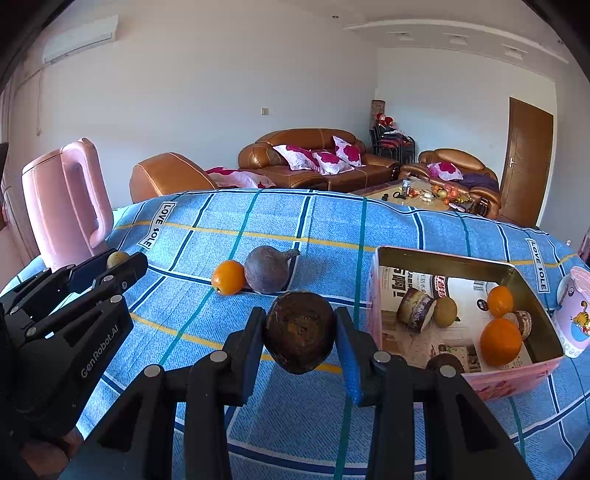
Before the grasp: does the dark fruit @ (x=299, y=327) fit within a 0.6 inches grip aperture? (Y/N)
N
What is the distance between the camera and the pink box @ (x=486, y=268), in inches?
8.1 inches
Compute the depth of the dark fruit @ (x=299, y=327) in camera coordinates. (Unit: inches)
4.0 inches
